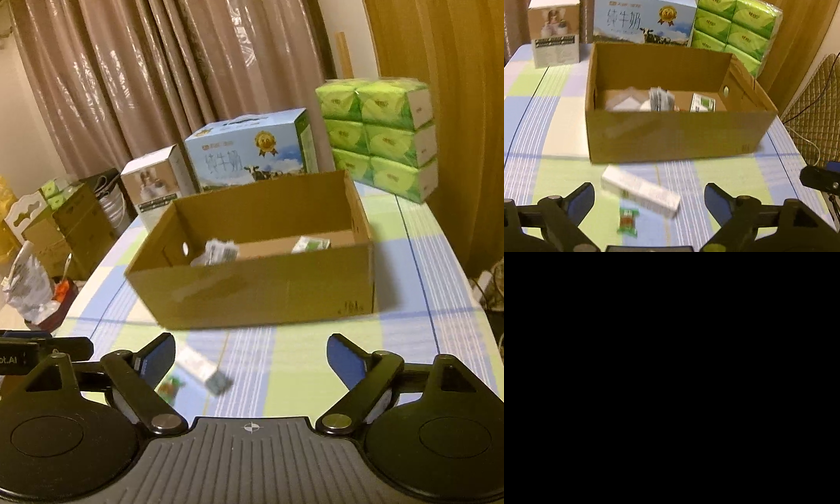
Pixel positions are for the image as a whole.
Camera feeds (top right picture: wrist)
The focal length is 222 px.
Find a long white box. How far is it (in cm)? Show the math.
Pixel: (641, 192)
Edges: (602, 174), (678, 208)
Span in pixels = √((678 − 602)² + (208 − 174)²) = 83 px
Physical span ≈ 12.7 cm
Distance = focal length × physical span / span in pixels = 222 × 12.7 / 83 = 34.0 cm
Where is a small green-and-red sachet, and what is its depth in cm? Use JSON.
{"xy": [628, 218], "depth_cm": 31.2}
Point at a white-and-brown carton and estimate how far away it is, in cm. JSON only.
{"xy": [555, 30], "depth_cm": 49.0}
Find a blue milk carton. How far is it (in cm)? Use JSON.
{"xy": [646, 20], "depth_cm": 53.9}
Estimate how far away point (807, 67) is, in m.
0.855
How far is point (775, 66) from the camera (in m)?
0.829
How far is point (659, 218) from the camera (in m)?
0.333
